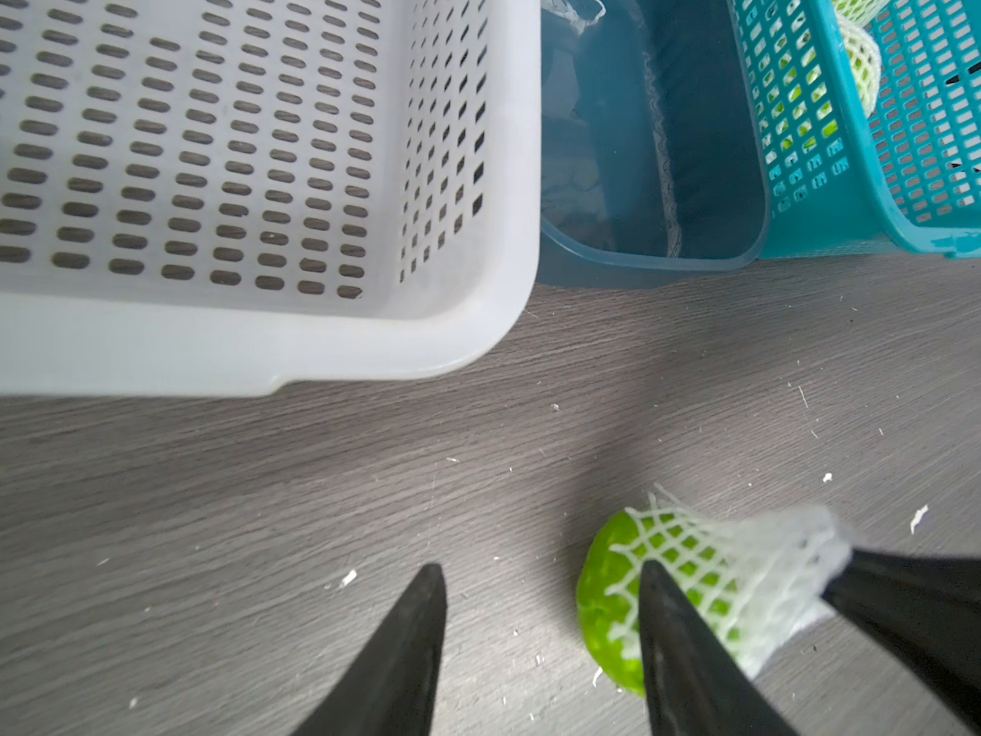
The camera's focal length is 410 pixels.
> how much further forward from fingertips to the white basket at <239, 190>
13.1 cm
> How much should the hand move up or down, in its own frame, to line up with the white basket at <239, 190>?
6.7 cm up
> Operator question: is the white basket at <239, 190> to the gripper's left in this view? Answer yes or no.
yes
